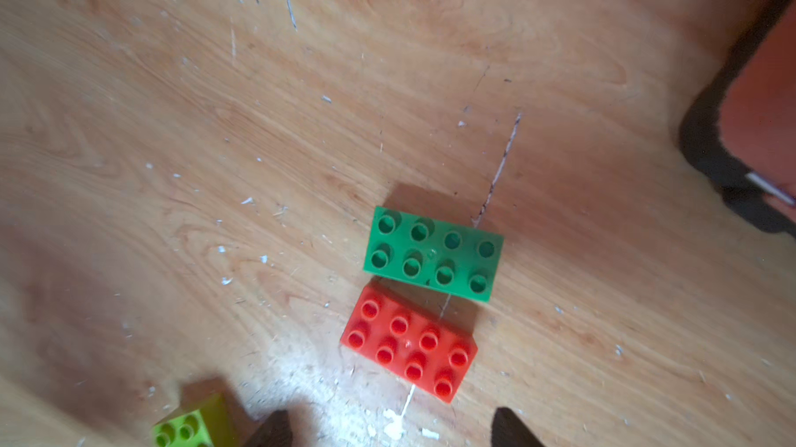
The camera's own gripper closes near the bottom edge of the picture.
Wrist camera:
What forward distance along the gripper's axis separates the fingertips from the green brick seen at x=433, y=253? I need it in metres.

Around 0.070 m forward.

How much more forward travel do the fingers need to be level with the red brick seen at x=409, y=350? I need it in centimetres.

Roughly 5.3 cm.

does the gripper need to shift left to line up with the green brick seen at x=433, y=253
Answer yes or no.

no

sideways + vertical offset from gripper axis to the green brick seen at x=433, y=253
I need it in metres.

You'd move 0.018 m right and 0.024 m up.

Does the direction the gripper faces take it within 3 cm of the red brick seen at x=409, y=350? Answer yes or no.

yes

